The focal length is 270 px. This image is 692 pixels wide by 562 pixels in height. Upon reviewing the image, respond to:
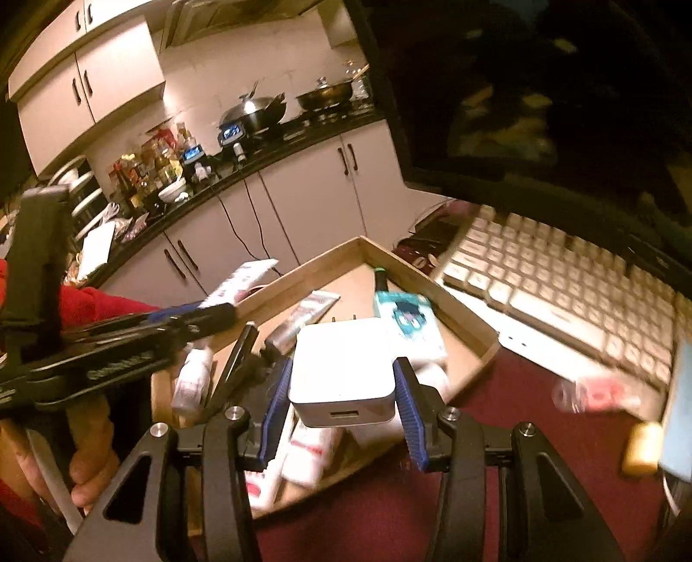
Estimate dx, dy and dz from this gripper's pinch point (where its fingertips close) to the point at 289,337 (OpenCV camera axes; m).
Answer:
(-0.052, 0.006, 0.118)

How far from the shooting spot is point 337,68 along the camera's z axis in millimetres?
1147

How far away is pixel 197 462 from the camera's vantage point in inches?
2.48

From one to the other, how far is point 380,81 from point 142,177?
94.1 cm

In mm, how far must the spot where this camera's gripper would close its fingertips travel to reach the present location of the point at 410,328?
97

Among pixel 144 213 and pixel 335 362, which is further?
pixel 144 213

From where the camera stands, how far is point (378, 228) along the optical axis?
4.379 ft

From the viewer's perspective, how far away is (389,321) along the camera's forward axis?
0.694ft

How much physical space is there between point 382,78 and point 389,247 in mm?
1245

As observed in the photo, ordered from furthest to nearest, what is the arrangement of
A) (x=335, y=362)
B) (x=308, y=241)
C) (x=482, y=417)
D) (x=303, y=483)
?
(x=308, y=241) > (x=482, y=417) > (x=303, y=483) > (x=335, y=362)

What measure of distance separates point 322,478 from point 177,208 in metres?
0.83

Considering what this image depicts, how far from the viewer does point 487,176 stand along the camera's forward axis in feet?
0.81

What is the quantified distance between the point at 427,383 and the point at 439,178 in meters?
0.25

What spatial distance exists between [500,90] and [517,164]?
81 millimetres

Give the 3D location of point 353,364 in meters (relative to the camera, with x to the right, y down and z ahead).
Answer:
(0.004, 0.031, 0.112)

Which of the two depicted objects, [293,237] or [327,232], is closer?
[293,237]

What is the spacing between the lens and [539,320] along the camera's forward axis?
0.616 ft

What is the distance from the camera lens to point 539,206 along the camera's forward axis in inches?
8.73

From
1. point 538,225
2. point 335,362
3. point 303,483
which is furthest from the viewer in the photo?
point 538,225

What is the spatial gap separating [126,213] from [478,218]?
1175 mm

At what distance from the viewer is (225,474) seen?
1.98 inches

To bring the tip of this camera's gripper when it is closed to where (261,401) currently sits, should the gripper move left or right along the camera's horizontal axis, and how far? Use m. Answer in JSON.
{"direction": "left", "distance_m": 0.030}

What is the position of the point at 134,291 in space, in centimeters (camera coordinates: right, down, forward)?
(-70.1, -0.5, 69.3)

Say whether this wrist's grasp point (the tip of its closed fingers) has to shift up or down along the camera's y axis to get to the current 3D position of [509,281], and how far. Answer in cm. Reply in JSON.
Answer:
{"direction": "up", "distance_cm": 4.7}

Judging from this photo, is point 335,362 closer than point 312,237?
Yes

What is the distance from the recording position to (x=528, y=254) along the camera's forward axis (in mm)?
224

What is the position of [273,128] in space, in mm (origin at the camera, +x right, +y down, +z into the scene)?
(-310, -729, 989)
